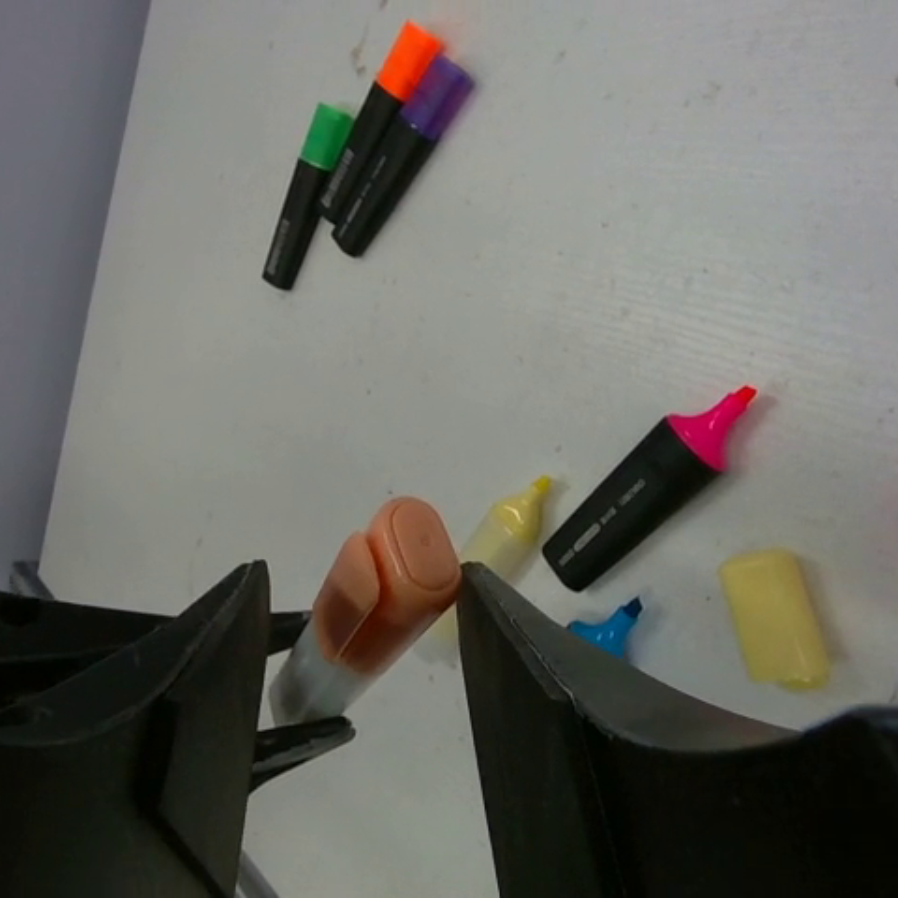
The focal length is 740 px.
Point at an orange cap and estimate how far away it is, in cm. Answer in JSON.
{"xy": [418, 47], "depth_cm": 35.8}
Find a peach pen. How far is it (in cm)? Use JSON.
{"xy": [393, 579], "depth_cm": 13.2}
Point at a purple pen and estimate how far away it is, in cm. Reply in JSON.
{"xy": [410, 141], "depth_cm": 35.6}
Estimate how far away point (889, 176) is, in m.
0.22
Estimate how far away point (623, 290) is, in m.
0.29
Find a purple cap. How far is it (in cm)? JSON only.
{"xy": [442, 88], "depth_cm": 34.5}
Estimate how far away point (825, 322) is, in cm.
23.4
